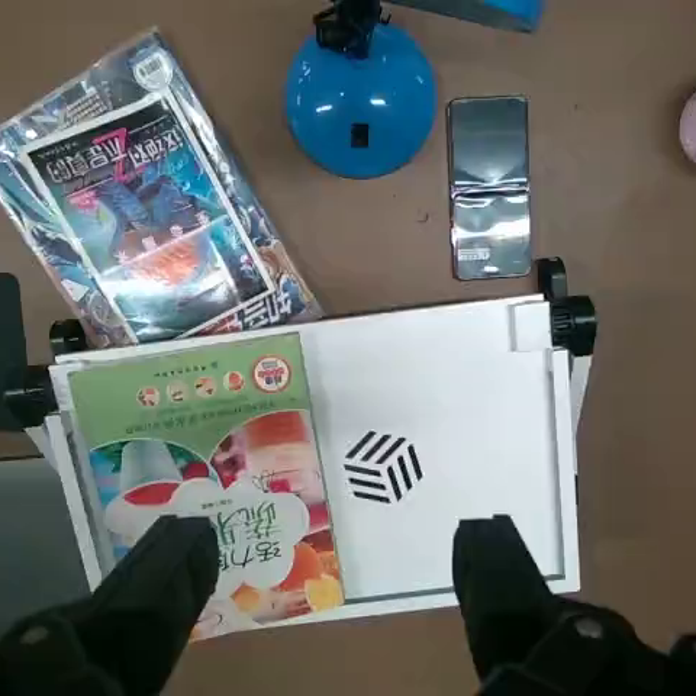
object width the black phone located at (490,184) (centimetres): 7.6
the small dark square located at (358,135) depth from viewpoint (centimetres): 49.6
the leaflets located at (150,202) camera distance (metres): 0.514
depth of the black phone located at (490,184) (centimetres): 53.3
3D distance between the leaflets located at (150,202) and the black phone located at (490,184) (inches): 12.5
